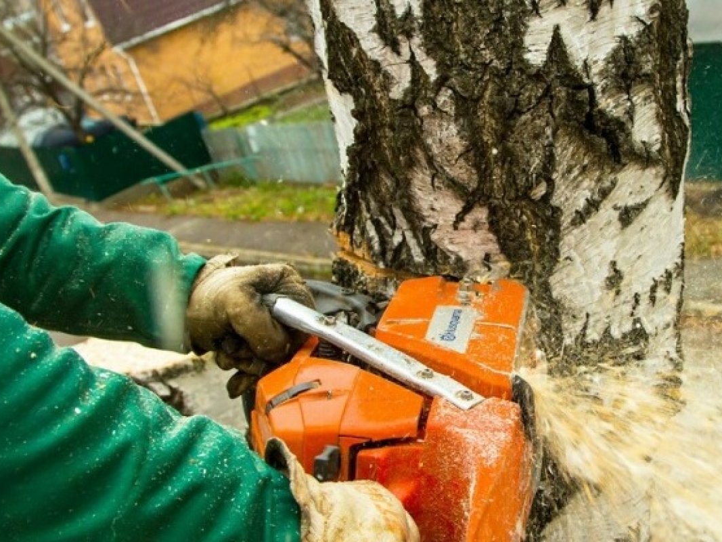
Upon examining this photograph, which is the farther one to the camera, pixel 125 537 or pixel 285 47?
pixel 285 47

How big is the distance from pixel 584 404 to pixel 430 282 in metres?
0.40

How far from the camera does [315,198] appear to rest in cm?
1082

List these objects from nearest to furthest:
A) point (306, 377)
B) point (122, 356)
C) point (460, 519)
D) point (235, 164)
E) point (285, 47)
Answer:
point (460, 519)
point (306, 377)
point (122, 356)
point (285, 47)
point (235, 164)

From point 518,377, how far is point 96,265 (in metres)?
0.98

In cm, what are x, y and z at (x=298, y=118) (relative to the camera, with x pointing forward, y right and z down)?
(1382, -129, -312)

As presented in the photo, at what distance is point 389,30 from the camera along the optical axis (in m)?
1.25

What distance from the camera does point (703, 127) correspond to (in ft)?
14.8

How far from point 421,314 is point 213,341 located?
0.56 meters

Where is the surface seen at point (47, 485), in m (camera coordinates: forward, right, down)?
(0.84, -0.39, 0.27)

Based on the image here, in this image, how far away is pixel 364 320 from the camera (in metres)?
1.49

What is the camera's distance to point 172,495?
895mm

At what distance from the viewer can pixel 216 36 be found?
16.7 meters

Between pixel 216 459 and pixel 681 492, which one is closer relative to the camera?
pixel 216 459

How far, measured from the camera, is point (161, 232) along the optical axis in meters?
1.62

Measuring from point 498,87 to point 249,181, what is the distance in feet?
43.3

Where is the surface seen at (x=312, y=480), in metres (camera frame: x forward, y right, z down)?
(1.03, -0.07, 0.32)

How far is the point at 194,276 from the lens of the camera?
1660 mm

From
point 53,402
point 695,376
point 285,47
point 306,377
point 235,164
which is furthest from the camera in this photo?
point 235,164

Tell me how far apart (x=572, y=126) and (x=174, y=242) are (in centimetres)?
95

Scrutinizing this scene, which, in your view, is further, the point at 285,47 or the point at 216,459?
the point at 285,47

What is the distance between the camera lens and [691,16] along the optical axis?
416cm

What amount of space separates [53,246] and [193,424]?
795mm
